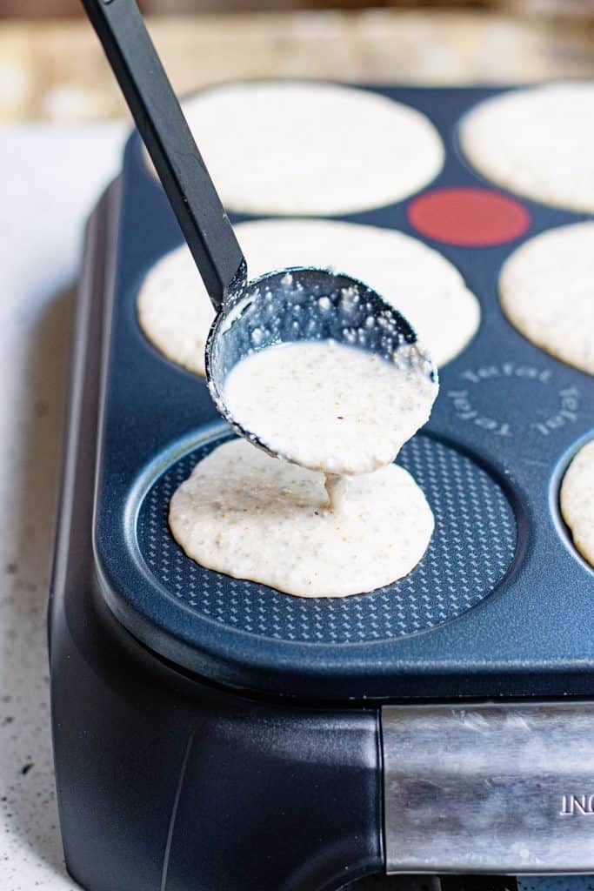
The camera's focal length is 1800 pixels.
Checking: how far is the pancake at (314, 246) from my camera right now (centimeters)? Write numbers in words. sixty-six centimetres
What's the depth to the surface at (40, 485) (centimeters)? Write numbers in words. sixty-six centimetres
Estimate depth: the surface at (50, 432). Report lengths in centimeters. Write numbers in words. sixty-nine centimetres
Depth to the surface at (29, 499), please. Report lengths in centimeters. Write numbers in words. sixty-five centimetres
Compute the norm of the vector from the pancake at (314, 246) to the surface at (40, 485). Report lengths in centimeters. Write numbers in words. thirteen centimetres
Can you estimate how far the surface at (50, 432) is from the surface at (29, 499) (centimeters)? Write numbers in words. five centimetres
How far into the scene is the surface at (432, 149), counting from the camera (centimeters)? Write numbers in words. seventy-three centimetres
